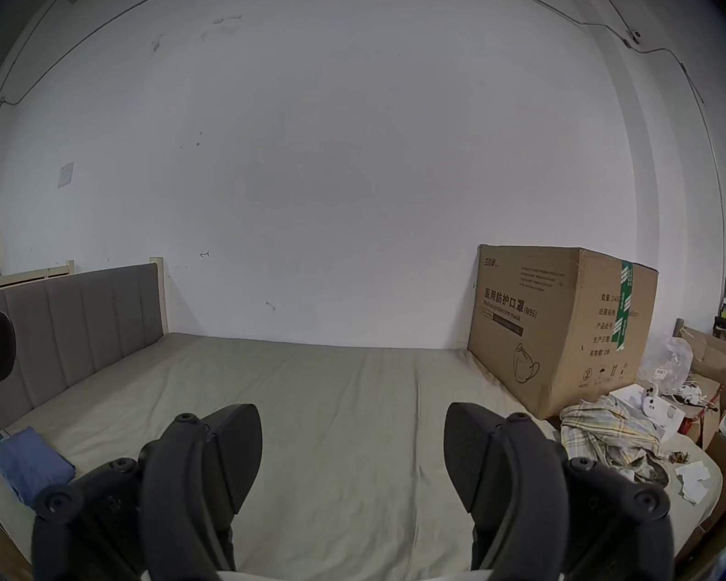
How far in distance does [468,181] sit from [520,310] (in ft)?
2.04

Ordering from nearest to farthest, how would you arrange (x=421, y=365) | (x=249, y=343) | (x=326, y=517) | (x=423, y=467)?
(x=326, y=517)
(x=423, y=467)
(x=421, y=365)
(x=249, y=343)

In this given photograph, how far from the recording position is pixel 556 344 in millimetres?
583

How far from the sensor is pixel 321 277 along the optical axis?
1.09 meters

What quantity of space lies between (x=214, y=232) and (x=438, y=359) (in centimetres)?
111.8

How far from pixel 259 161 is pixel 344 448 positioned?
1112 millimetres

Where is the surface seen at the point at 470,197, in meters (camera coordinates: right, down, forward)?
(0.484, -0.418, 1.066)

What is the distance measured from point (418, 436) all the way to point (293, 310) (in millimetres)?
755

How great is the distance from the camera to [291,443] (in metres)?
0.49

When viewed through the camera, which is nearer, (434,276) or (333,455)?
(333,455)

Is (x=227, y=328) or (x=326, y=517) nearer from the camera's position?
(x=326, y=517)

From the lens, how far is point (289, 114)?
3.159 ft

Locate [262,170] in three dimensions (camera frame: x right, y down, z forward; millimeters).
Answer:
(-433, -526, 1001)

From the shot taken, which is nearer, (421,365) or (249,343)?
(421,365)

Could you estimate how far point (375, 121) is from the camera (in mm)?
992

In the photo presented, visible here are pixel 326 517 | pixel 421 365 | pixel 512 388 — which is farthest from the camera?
pixel 421 365

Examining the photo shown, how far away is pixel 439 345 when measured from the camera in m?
1.17

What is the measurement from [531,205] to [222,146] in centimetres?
149.0

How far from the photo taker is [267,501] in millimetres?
329

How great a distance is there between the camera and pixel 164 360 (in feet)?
2.53

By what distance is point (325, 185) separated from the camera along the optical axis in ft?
3.38

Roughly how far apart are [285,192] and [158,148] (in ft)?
2.56

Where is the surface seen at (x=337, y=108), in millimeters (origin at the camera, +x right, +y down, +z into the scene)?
(-103, -806, 972)
